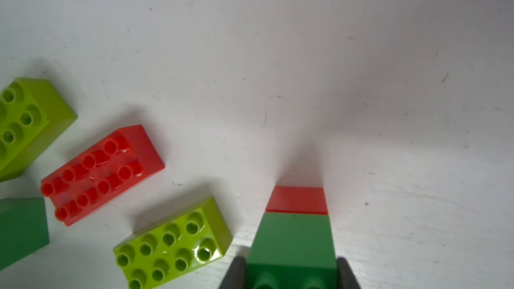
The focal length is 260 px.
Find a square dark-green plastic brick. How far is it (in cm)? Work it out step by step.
Pixel: (292, 268)
Edges: (246, 283), (336, 286)
Size in the image = √((336 - 246)² + (286 - 283)²) = 90 px
Physical size ≈ 2.7 cm
Depth = focal length · physical size / size in the image = 260 · 2.7 / 90 = 7.8 cm
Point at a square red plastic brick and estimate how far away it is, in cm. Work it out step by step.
Pixel: (122, 160)
Edges: (53, 202), (151, 142)
Size in the image = √((151 - 53)² + (202 - 142)²) = 115 px
Physical size ≈ 6.8 cm
Depth = focal length · physical size / size in the image = 260 · 6.8 / 115 = 15.4 cm
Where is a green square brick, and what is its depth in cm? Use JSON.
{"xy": [16, 128], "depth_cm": 15.7}
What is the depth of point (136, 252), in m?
0.160
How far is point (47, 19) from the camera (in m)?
0.170
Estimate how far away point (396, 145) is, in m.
0.162
